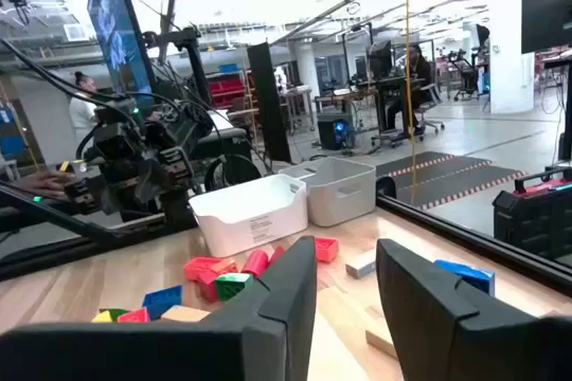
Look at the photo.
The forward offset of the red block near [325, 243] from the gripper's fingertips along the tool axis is 35.6 cm.
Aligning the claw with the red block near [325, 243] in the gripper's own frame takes 0.4 cm to the right and 19.4 cm down.
